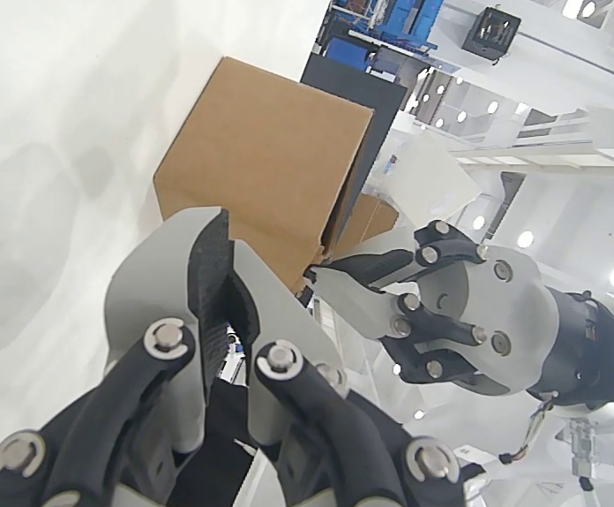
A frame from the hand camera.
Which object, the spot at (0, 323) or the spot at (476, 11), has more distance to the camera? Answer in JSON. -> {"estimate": "spot at (476, 11)"}
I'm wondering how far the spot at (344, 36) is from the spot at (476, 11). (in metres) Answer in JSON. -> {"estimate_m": 2.17}
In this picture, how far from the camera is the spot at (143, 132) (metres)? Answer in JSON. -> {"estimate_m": 0.15}
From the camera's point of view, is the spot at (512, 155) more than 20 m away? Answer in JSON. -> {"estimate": false}
